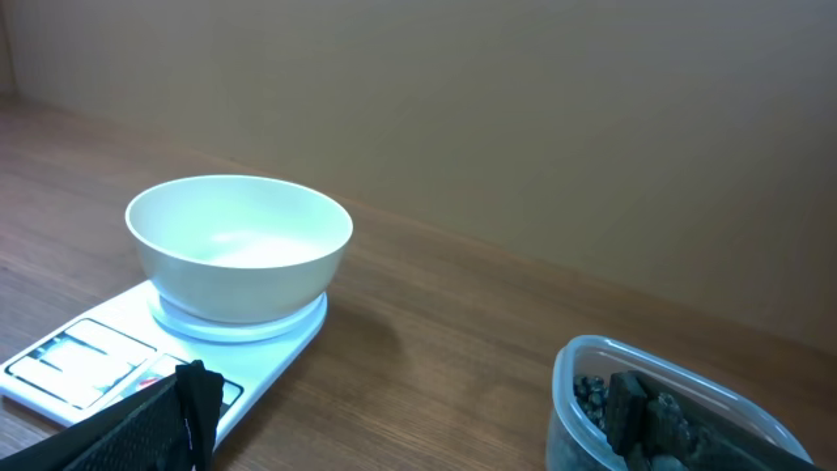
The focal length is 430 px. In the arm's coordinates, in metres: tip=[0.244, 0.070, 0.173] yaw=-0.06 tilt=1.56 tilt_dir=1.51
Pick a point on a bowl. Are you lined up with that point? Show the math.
Bowl: pixel (242, 236)
Going straight down, the gripper lands: below the image
Offset right in the image ≈ -0.142 m
Offset up in the image ≈ 0.292 m
Image right, in the arm's axes = (cos(yaw), sin(yaw)) = (cos(-0.06), sin(-0.06)) = (0.998, -0.060)
Image up, in the arm's axes = (-sin(yaw), cos(yaw)) = (0.060, 0.998)
Move = offset right · image right + offset up · image up = -0.142 · (0.998, -0.060) + 0.292 · (0.060, 0.998) = (-0.124, 0.300) m
Target = tip + move = (0.244, 0.070) + (-0.124, 0.300) = (0.120, 0.370) m
Length of the move = √((-0.124)² + 0.300²) = 0.325 m
Lined up (within 0.02 m)? 0.325 ≥ 0.02, so no
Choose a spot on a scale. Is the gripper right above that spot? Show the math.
Scale: pixel (118, 348)
Going straight down, the gripper lands: below the image
Offset right in the image ≈ -0.178 m
Offset up in the image ≈ 0.160 m
Image right, in the arm's axes = (cos(yaw), sin(yaw)) = (cos(-0.06), sin(-0.06)) = (0.998, -0.060)
Image up, in the arm's axes = (-sin(yaw), cos(yaw)) = (0.060, 0.998)
Move = offset right · image right + offset up · image up = -0.178 · (0.998, -0.060) + 0.160 · (0.060, 0.998) = (-0.168, 0.170) m
Target = tip + move = (0.244, 0.070) + (-0.168, 0.170) = (0.076, 0.240) m
Length of the move = √((-0.168)² + 0.170²) = 0.239 m
Lined up (within 0.02 m)? 0.239 ≥ 0.02, so no
